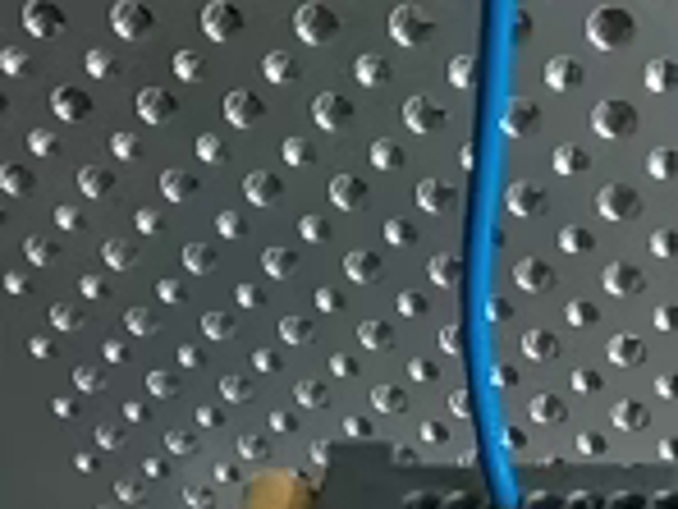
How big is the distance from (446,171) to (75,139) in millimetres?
85

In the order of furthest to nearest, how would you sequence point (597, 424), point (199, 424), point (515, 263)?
point (199, 424) → point (597, 424) → point (515, 263)

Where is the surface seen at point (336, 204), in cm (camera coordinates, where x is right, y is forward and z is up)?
(0.0, 31.0, 1.1)

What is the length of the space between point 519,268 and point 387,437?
0.068m

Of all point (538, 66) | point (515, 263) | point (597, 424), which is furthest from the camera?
point (597, 424)

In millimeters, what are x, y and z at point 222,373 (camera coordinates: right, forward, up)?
(-29, 351, -30)

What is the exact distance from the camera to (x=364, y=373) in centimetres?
33.7

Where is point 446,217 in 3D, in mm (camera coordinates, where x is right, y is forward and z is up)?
(23, 302, 8)

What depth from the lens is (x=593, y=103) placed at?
276mm

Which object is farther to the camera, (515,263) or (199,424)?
(199,424)

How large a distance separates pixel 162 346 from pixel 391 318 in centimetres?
6.2

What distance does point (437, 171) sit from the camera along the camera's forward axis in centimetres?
29.6

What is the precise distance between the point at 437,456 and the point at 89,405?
9.3cm

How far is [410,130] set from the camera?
0.293 metres

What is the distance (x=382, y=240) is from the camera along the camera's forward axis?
312mm

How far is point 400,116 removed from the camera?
0.291 metres

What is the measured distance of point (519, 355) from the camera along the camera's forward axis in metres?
0.320

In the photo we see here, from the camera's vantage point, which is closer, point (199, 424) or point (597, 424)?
point (597, 424)

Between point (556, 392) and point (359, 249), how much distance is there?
0.058 metres

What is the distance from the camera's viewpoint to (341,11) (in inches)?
11.08

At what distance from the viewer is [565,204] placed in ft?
0.957
